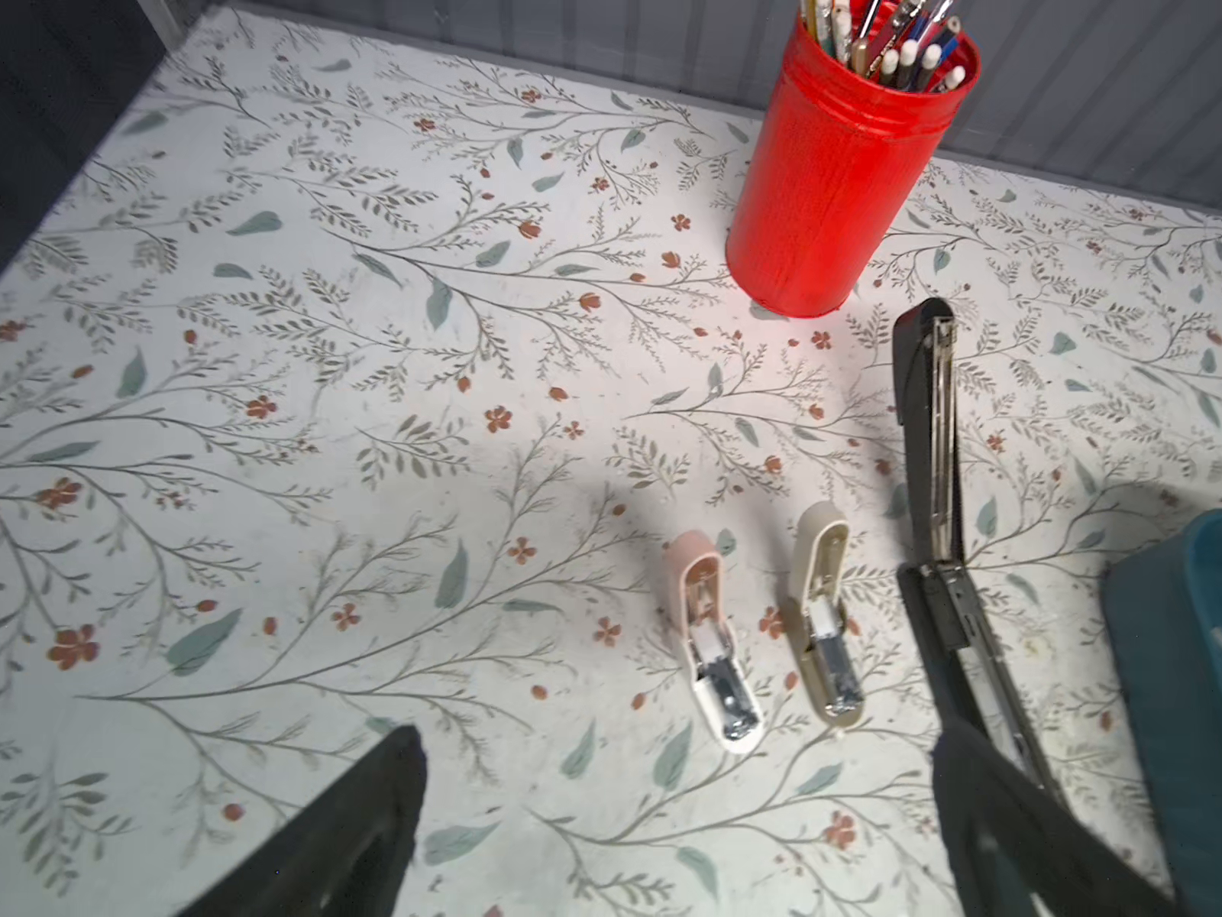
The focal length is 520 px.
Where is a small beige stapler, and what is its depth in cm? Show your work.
Location: (822, 616)
Endpoints: (811, 505), (831, 724)
Size in pixels = sqrt((831 - 811)^2 + (724 - 505)^2) = 220 px
Actual size ≈ 11.0 cm
Distance = focal length * actual size / size in pixels = 520 * 11.0 / 220 = 26.0 cm
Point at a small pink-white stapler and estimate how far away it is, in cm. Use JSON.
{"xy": [709, 642], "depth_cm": 26.0}
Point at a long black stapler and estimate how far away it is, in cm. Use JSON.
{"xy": [932, 444], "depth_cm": 29.2}
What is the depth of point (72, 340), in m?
0.29
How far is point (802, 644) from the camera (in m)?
0.28
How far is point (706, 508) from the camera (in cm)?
31.3
